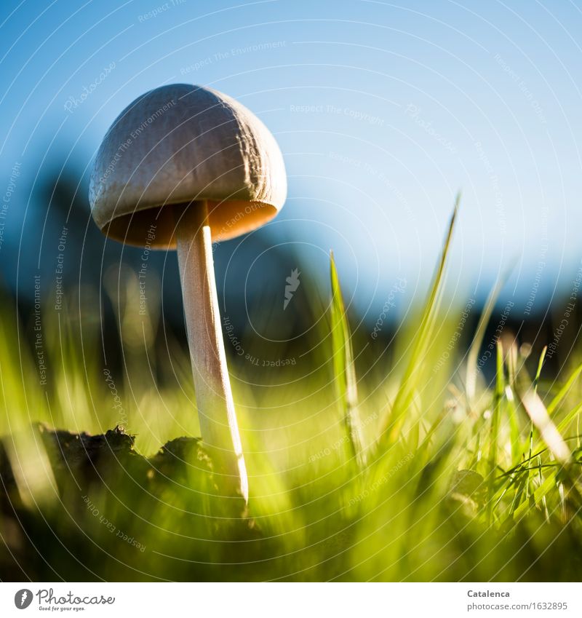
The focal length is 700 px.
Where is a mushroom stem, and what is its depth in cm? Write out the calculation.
Location: (208, 346)
Endpoints: (186, 207), (232, 493)
Span in pixels = sqrt((232 - 186)**2 + (493 - 207)**2) = 290 px
True span ~ 6.3 cm
Distance from the camera = focal length * true span / span in pixels = 700 * 6.3 / 290 = 15.2 cm
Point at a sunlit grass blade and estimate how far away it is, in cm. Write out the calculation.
Location: (419, 346)
Endpoints: (384, 449), (458, 193)
Span in pixels = sqrt((458 - 384)**2 + (449 - 193)**2) = 266 px
True span ~ 5.1 cm
Distance from the camera = focal length * true span / span in pixels = 700 * 5.1 / 266 = 13.4 cm
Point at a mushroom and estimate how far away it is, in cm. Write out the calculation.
Location: (185, 212)
Endpoints: (174, 86), (232, 494)
Span in pixels = sqrt((232 - 174)**2 + (494 - 86)**2) = 412 px
True span ~ 8.6 cm
Distance from the camera = focal length * true span / span in pixels = 700 * 8.6 / 412 = 14.6 cm
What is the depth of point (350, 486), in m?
0.14
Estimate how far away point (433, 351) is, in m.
0.14
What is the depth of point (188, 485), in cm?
14.1
